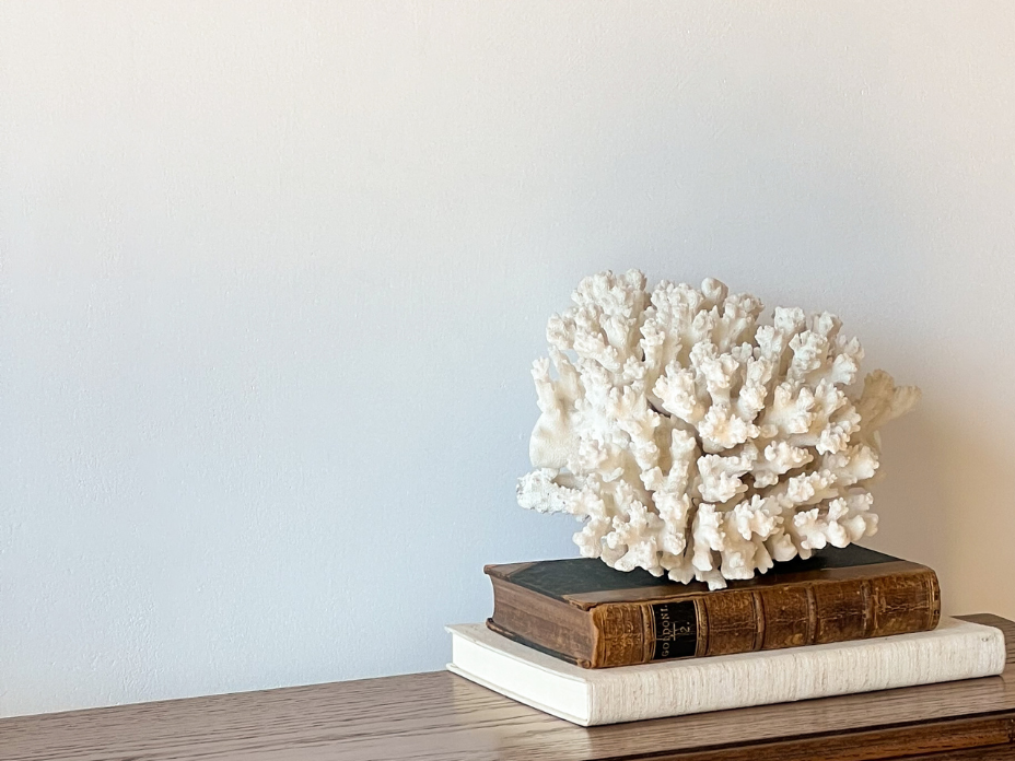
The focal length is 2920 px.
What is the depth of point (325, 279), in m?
1.596
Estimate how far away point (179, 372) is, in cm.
157.1
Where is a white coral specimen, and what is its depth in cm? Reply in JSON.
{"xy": [704, 428], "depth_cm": 146.9}
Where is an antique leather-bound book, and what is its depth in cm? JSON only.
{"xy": [708, 618], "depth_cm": 146.4}
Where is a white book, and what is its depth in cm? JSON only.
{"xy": [720, 672], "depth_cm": 145.1}
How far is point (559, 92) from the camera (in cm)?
163.5
